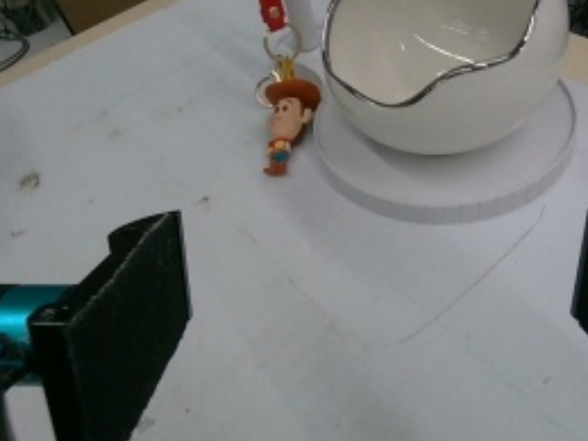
depth to the surface at column 66, row 71	50.2 cm.
depth at the surface at column 389, row 62	31.9 cm.
the egg-shaped bowl @ column 443, row 48 camera depth	31.4 cm.
d(the egg-shaped bowl @ column 443, row 48, the surface at column 382, row 430)	23.5 cm.
Distance (the surface at column 214, row 126, the surface at column 126, row 385)	32.5 cm.
larger camera distance the surface at column 26, row 298 or the surface at column 382, row 430	The surface at column 382, row 430.
3D dist the surface at column 505, row 396 to the surface at column 66, row 71	48.6 cm.
distance from camera to the surface at column 505, row 396	20.7 cm.
